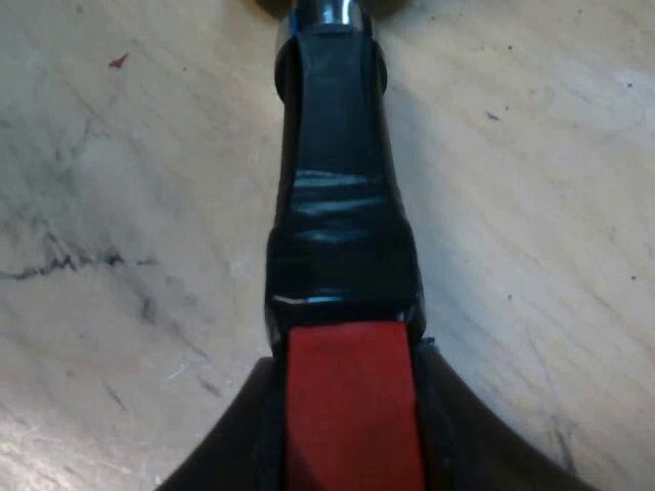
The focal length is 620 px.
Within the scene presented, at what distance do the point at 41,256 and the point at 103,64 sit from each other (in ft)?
0.191

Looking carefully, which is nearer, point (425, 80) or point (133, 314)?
point (133, 314)

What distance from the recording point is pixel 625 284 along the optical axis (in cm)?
15.2

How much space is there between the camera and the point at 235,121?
169 mm

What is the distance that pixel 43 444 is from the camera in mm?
138

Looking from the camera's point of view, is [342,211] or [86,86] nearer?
[342,211]

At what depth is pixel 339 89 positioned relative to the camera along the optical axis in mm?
130

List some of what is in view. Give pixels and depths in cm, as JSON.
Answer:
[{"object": "handle", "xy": [338, 205], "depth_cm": 11.1}]

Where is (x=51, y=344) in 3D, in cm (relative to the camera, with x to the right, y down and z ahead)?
(-6.6, 2.0, 14.6)

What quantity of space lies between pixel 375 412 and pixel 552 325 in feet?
0.241

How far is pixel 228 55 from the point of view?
178mm

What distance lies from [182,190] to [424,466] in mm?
102

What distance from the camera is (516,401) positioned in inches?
5.55

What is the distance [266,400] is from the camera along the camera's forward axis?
0.090 m

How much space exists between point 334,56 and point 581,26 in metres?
0.088

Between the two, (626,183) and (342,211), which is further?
(626,183)

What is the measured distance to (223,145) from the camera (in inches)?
6.55

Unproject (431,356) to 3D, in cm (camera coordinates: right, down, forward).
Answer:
(1.5, 1.6, 10.0)
